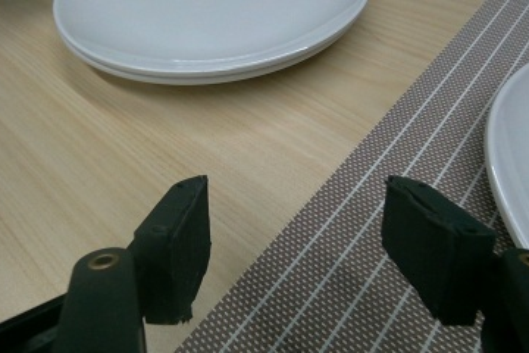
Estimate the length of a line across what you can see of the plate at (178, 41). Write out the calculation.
Actual size ≈ 14.4 cm
Opposite edges: (65, 41), (332, 41)
Size in the image = 332 − 65 = 267 px
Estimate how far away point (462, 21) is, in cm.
21.0
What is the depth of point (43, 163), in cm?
15.7
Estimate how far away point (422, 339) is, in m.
0.108
